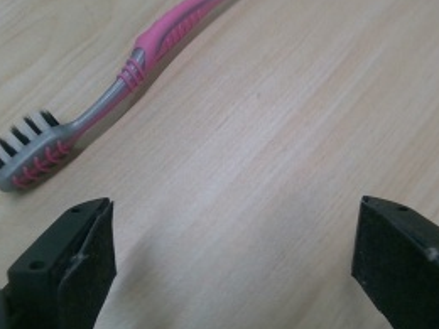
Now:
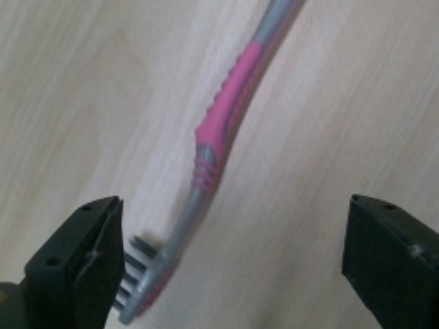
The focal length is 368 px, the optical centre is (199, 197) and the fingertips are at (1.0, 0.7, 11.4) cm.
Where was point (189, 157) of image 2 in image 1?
[124, 59]
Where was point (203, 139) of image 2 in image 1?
[141, 44]
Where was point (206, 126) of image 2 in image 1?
[147, 34]
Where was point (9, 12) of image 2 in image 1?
out of view
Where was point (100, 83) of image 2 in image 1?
[70, 2]
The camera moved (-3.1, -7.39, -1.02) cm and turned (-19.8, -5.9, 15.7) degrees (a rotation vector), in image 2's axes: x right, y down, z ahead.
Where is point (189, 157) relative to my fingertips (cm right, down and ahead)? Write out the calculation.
Same point in image 1: (124, 59)
Lens distortion: small
Without the rotation = (124, 59) rotated by (19.8, 5.9, -15.7) degrees = (91, -80)
Disparity in y = -80 - 157 = -237 px
Pixels from centre = -80 - 197 = -277 px
Depth = (focal length · move down - pixels from centre · move ahead) / disparity = (368 · (-7.39) - (-277) · (-1.02)) / (-237) = (-2719.52 - 282.54) / (-237) = -3002.06 / (-237) = 12.7 cm
Right of the camera = (x - centre x) · depth / focal length = (189 - 199) · 12.7 / 368 = -0.3 cm
Down from the camera = (y - centre y) · depth / focal length = (157 - 197) · 12.7 / 368 = -1.4 cm
From the fingertips = (right, down, depth) - fingertips = (-0.3, -1.4, 12.7) - (1.0, 0.7, 11.4) = (-1.3, -2.1, 1.3) cm
Is that point where the fingertips would close? no
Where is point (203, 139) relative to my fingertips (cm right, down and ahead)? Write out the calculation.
Same point in image 1: (141, 44)
Lens distortion: small
Without the rotation = (141, 44) rotated by (19.8, 5.9, -15.7) degrees = (103, -108)
Disparity in y = -108 - 139 = -247 px
Pixels from centre = -108 - 197 = -305 px
Depth = (focal length · move down - pixels from centre · move ahead) / disparity = (368 · (-7.39) - (-305) · (-1.02)) / (-247) = (-2719.52 - 311.1) / (-247) = -3030.62 / (-247) = 12.3 cm
Right of the camera = (x - centre x) · depth / focal length = (203 - 199) · 12.3 / 368 = 0.1 cm
Down from the camera = (y - centre y) · depth / focal length = (139 - 197) · 12.3 / 368 = -1.9 cm
From the fingertips = (right, down, depth) - fingertips = (0.1, -1.9, 12.3) - (1.0, 0.7, 11.4) = (-0.9, -2.6, 0.9) cm
Is that point where the fingertips would close? no
